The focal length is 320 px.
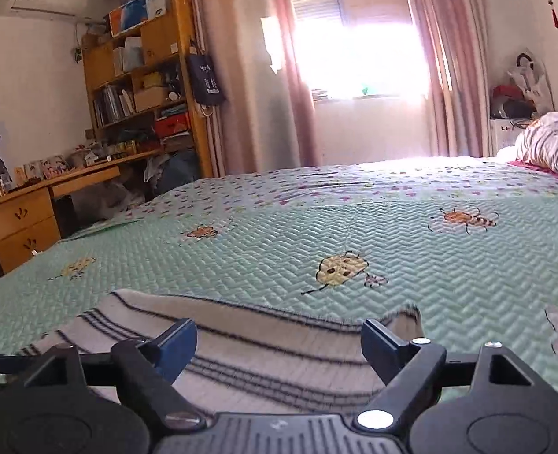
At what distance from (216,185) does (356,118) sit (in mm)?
1330

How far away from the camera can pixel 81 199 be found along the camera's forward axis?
200.9 cm

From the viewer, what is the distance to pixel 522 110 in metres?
1.631

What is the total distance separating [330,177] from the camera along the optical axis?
1.214m

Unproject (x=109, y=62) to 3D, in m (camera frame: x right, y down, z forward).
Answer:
(-1.349, -1.328, 2.140)

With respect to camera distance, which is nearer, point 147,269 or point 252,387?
point 252,387

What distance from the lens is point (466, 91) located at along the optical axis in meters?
1.886

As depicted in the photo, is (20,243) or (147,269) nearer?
(147,269)

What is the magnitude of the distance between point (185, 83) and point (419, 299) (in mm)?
2223

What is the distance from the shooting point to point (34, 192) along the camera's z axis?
4.343 feet

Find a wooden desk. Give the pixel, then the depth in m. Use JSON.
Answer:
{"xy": [29, 206], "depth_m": 1.296}

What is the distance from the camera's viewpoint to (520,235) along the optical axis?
459 mm

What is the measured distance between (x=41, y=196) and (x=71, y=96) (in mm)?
1210

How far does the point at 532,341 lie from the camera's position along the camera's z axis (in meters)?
0.231

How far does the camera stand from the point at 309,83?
2.228m

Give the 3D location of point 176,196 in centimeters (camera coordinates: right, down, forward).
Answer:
(-43.7, -13.2, 135.9)

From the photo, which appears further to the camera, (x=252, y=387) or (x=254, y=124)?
(x=254, y=124)

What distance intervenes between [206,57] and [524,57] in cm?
238.5
